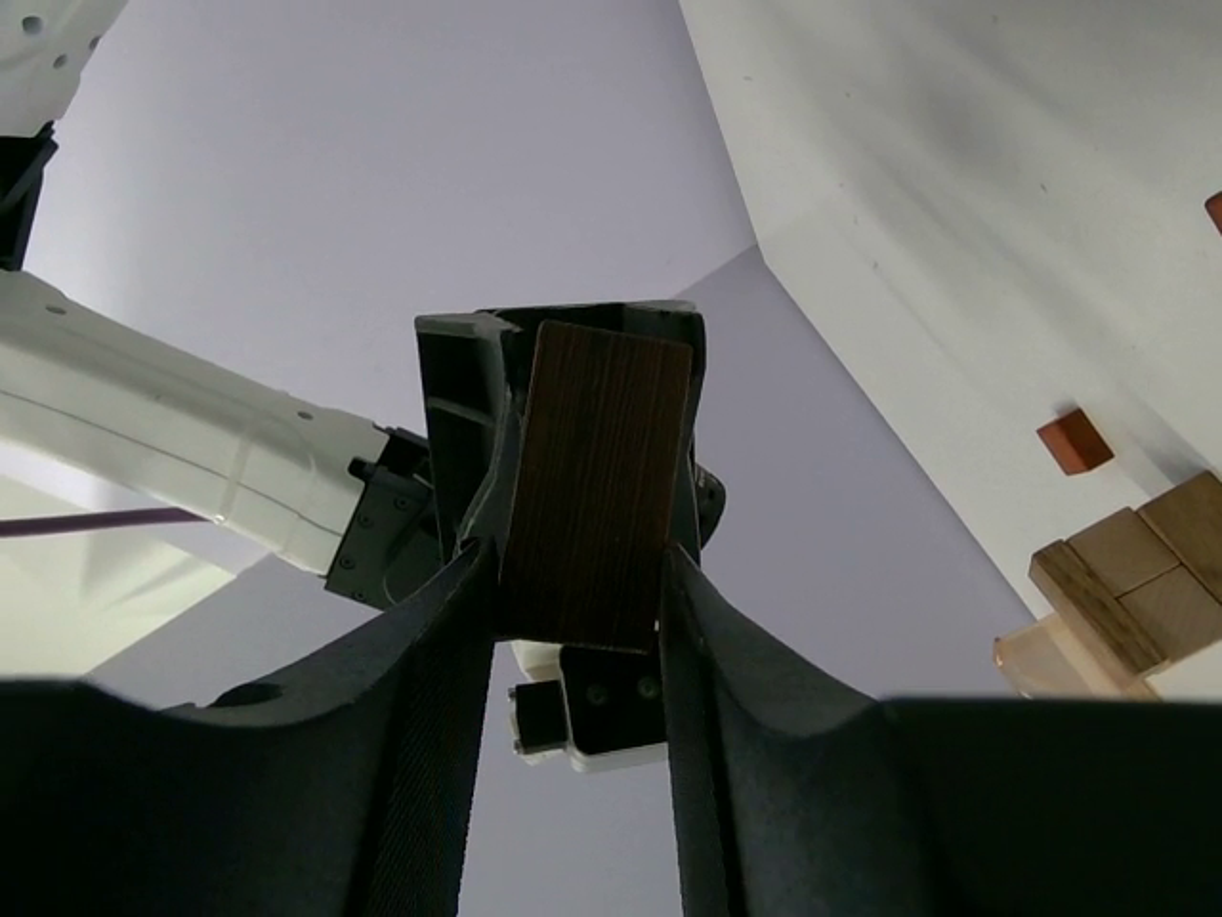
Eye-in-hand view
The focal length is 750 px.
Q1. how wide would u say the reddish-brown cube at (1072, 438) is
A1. About 24 millimeters.

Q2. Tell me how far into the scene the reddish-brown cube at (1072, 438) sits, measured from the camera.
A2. About 378 millimeters.

